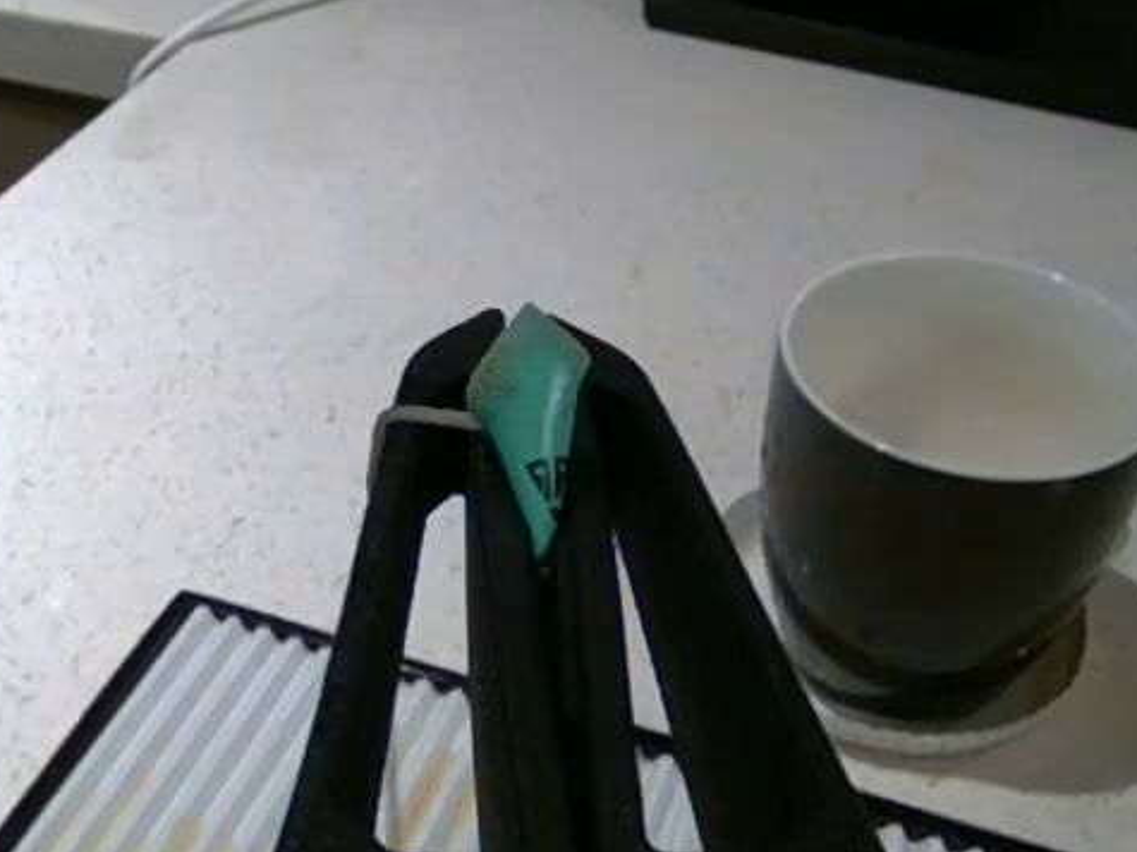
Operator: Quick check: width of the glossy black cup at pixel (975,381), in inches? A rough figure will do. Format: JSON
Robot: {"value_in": 3}
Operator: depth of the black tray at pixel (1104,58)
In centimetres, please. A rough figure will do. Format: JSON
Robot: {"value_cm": 68}
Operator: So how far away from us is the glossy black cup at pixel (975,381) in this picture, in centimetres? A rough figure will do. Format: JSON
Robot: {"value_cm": 41}
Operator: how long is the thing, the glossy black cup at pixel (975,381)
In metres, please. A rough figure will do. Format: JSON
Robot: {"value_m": 0.12}
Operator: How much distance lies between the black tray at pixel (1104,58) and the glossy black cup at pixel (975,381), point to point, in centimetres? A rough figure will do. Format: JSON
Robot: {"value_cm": 35}
